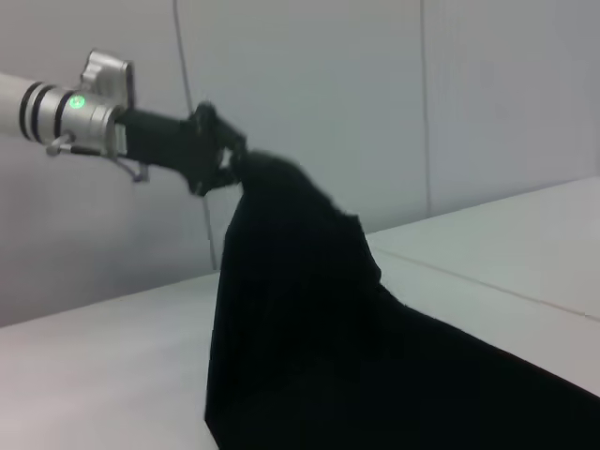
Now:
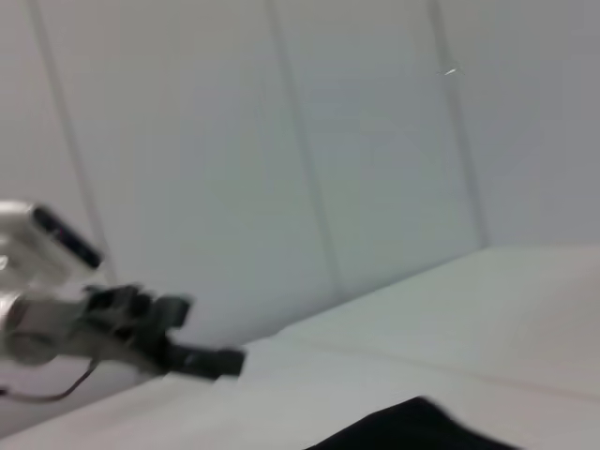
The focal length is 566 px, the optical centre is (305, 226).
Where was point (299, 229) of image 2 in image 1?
[398, 130]
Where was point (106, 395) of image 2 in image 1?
[188, 273]
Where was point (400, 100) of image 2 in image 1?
out of view
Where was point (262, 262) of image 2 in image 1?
[353, 162]
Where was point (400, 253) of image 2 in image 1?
[506, 169]
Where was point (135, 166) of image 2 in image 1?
[233, 43]
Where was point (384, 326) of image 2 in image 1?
[479, 245]
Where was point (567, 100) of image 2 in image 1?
out of view
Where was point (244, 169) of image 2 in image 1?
[346, 57]
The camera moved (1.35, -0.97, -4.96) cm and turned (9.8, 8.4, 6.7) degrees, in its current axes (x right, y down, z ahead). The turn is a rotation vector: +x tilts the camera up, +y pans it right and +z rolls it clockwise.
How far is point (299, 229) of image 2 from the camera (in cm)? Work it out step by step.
Match in image 1: (398, 130)
Lens distortion: small
Without the rotation = (398, 130) rotated by (-9.8, -8.4, -6.7) degrees = (308, 223)
Disparity in x = 308 - 299 = 9 px, too small to triangulate
Depth by eye: about 102.8 cm
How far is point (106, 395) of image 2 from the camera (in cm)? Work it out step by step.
Match in image 1: (188, 273)
Lens distortion: small
Without the rotation = (188, 273) rotated by (-9.8, -8.4, -6.7) degrees = (106, 397)
Disparity in y = 397 - 395 = 2 px, too small to triangulate
Depth by eye: about 84.8 cm
